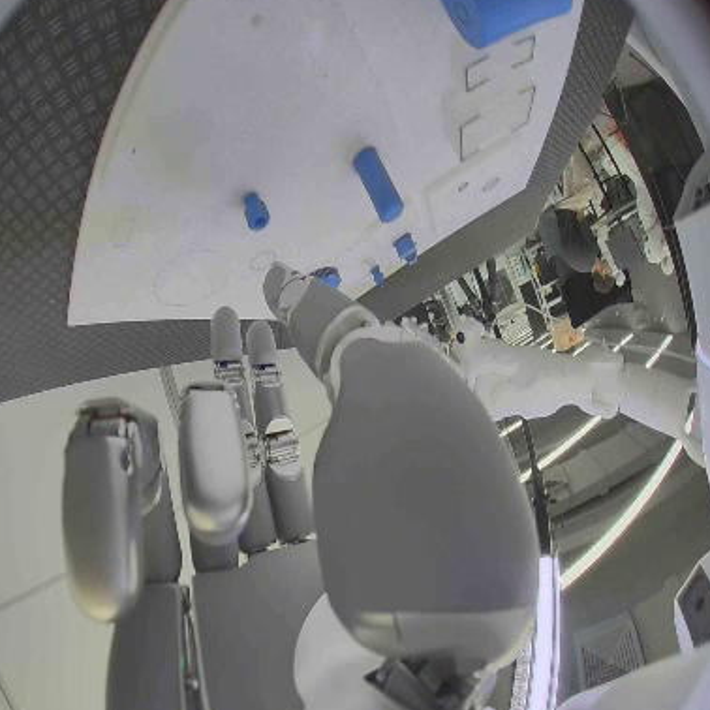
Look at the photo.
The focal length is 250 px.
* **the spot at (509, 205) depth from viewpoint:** 15 inches.
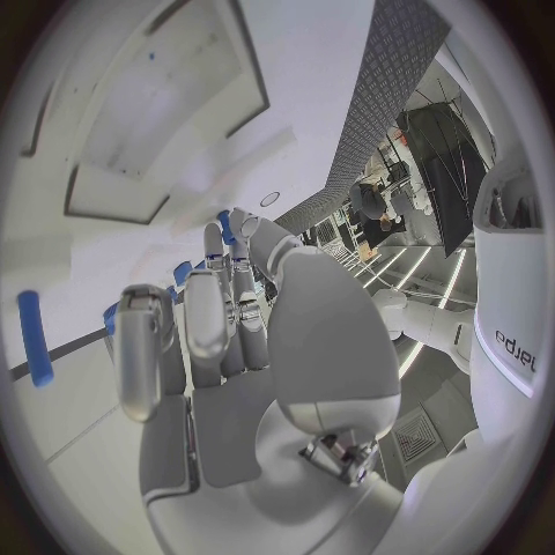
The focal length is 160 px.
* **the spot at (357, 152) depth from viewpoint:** 7 inches.
